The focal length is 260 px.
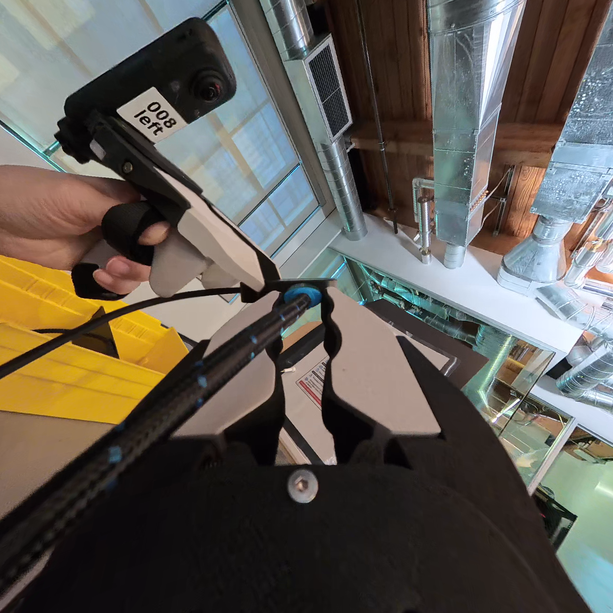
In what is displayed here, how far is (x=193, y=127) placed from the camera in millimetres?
2509

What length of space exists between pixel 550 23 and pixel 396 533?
109.17 inches

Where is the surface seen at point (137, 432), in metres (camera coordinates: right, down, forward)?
(-0.042, 0.031, 0.064)

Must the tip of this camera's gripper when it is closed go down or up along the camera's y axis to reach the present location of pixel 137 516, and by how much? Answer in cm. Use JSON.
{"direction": "down", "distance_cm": 4.4}

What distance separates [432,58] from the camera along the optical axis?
1497 mm

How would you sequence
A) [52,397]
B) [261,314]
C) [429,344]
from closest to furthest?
[261,314], [52,397], [429,344]

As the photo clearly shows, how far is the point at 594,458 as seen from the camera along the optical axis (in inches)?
139.22

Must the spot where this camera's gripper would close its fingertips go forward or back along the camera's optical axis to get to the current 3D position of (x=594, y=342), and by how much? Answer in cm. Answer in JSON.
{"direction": "forward", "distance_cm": 234.4}

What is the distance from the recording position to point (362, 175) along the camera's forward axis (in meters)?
3.693

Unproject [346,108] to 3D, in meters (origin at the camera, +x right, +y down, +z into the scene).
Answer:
(0.375, -1.866, 2.426)

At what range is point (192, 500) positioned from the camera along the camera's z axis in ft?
0.158

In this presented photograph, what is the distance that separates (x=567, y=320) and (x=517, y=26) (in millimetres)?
2121

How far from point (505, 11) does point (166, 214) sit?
200.1cm

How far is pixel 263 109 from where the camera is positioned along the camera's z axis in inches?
112.45

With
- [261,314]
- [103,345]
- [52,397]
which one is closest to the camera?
[261,314]

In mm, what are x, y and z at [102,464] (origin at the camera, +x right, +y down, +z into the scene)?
(-45, 35, 57)

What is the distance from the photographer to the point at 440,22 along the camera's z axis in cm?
133.9

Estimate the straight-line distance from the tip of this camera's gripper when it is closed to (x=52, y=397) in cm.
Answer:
35.2

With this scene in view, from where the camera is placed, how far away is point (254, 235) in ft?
11.553

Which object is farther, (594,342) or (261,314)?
(594,342)

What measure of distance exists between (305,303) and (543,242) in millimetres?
2747

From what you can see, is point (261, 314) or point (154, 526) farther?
point (261, 314)

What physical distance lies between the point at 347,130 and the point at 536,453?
486.9cm

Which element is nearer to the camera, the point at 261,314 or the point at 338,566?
the point at 338,566

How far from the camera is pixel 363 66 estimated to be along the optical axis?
2.569 m

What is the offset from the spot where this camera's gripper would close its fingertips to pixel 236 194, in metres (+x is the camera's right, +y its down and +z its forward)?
(-0.845, -1.334, 2.946)

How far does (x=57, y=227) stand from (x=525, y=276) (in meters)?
3.080
